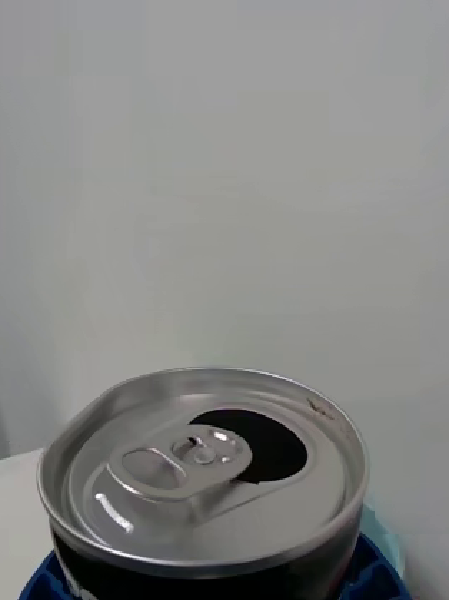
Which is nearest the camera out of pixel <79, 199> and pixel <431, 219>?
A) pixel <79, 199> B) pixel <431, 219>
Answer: B
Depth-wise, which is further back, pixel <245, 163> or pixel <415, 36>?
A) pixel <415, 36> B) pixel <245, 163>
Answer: B
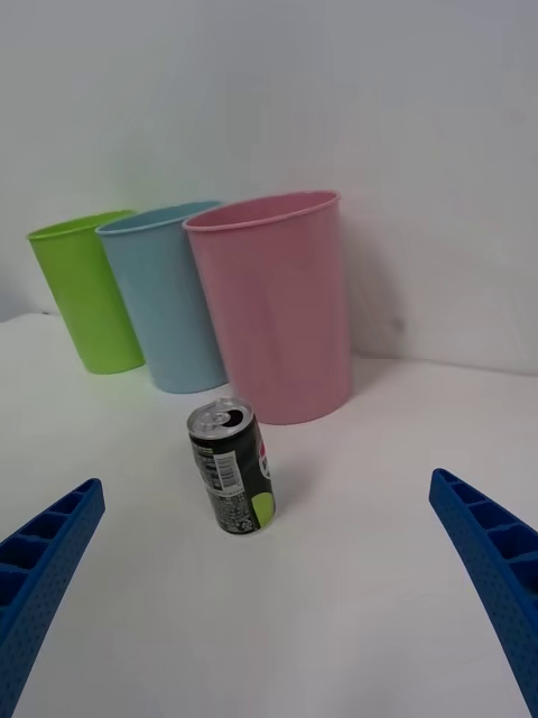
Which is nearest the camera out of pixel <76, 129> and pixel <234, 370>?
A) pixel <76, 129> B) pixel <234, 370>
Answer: B
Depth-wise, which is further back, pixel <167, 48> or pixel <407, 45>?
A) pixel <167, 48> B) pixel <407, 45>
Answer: A
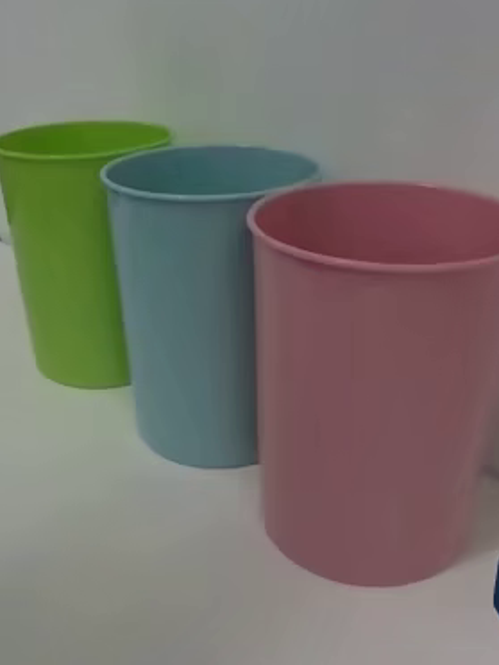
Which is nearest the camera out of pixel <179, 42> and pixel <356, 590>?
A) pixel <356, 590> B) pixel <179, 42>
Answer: A
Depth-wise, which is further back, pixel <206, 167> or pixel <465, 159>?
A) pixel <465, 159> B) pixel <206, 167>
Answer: B
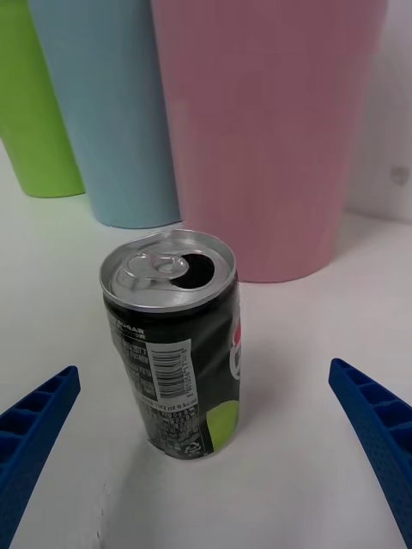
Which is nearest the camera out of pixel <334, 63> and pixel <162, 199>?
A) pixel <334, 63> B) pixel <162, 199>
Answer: A
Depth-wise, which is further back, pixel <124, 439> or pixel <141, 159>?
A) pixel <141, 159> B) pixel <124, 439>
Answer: A
